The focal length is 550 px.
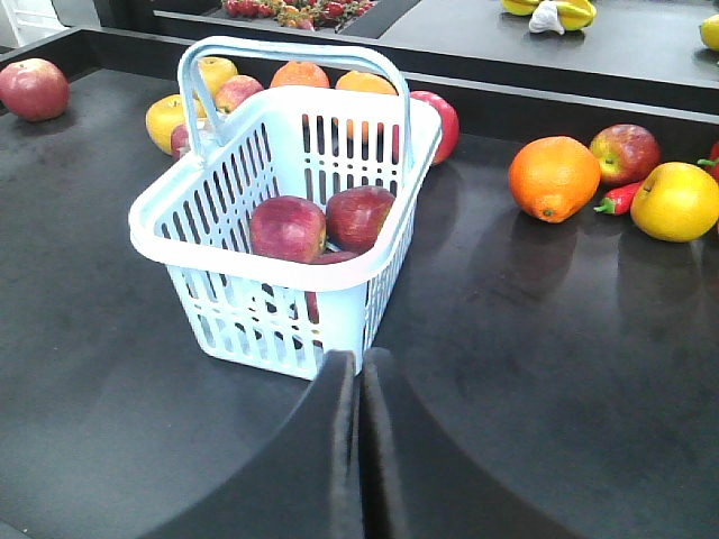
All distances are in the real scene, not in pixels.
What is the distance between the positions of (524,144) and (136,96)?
637 mm

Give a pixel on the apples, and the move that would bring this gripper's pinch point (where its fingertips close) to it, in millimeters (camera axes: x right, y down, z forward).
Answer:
(288,227), offset (-66, -56, 413)

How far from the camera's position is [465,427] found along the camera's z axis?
44.2cm

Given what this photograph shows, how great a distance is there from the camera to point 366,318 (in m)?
0.44

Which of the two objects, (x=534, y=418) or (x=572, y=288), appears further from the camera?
(x=572, y=288)

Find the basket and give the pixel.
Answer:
(225, 250)

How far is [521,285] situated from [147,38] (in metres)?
0.77

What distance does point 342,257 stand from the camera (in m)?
0.49

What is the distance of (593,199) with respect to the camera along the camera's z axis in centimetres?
67.5

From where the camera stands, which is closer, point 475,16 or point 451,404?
point 451,404

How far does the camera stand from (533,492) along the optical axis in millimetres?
401

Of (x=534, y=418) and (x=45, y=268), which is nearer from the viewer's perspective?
(x=534, y=418)

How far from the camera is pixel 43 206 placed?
2.265ft

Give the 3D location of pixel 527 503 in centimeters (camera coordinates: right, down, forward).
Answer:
(2.0, 2.9, 6.5)

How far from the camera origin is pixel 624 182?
659 mm

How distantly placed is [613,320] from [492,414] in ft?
0.55

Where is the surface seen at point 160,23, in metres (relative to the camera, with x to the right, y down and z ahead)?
(-0.371, -0.437, 1.057)

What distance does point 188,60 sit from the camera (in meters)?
0.42

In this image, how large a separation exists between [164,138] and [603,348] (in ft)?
1.94
